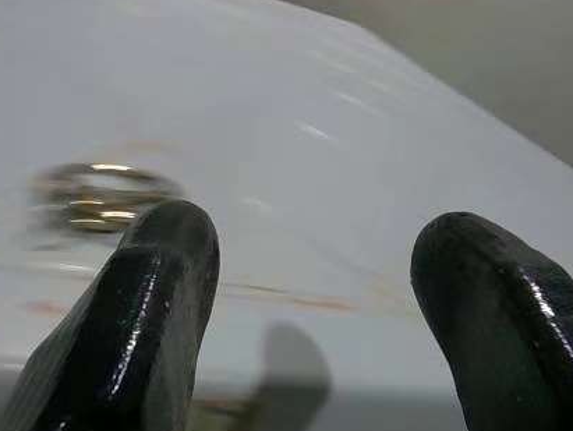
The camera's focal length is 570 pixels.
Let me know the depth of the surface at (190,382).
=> 8.2 centimetres.
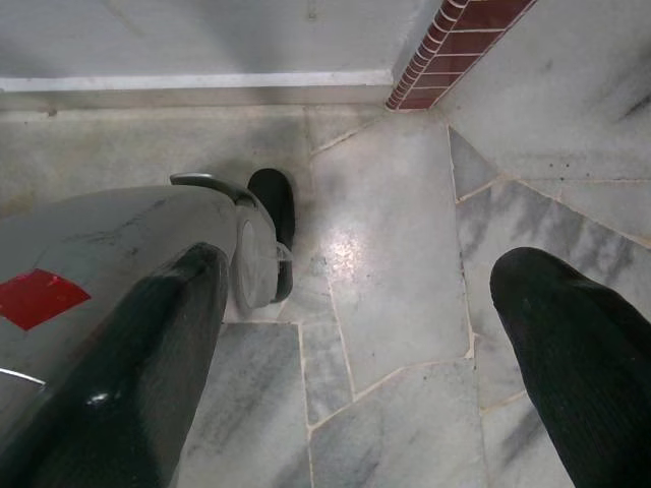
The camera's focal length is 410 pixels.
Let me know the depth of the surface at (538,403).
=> 8.4 centimetres.
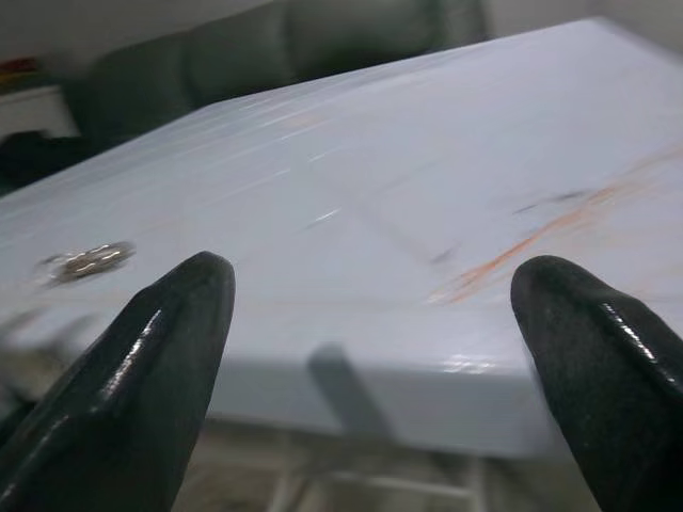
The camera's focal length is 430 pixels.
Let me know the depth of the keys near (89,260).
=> 28.0 centimetres.
